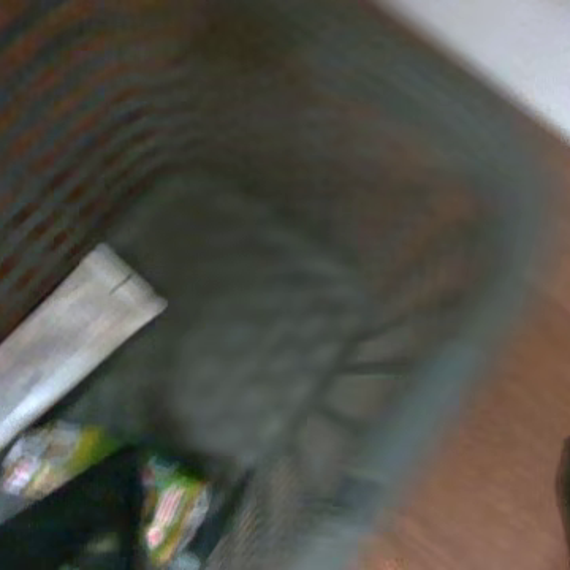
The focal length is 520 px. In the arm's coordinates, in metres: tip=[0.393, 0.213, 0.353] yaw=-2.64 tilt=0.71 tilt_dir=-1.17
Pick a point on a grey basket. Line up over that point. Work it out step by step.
Grey basket: at (243, 136)
Where the gripper would land: (321, 427)
Gap right in the picture ≈ -0.082 m
Gap up in the picture ≈ 0.268 m
Picture right, in the arm's axes = (cos(yaw), sin(yaw)) = (cos(-2.64), sin(-2.64)) = (-0.877, -0.481)
Picture up, in the arm's axes = (-sin(yaw), cos(yaw)) = (0.481, -0.877)
Move = gap right × picture right + gap up × picture up = -0.082 × (-0.877, -0.481) + 0.268 × (0.481, -0.877) = (0.201, -0.196) m
New position = tip + move = (0.393, 0.213) + (0.201, -0.196) = (0.594, 0.017) m
Distance to move = √(0.201² + (-0.196)²) = 0.281 m
Lined up before the move (within 0.02 m)? 0.281 ≥ 0.02, so no
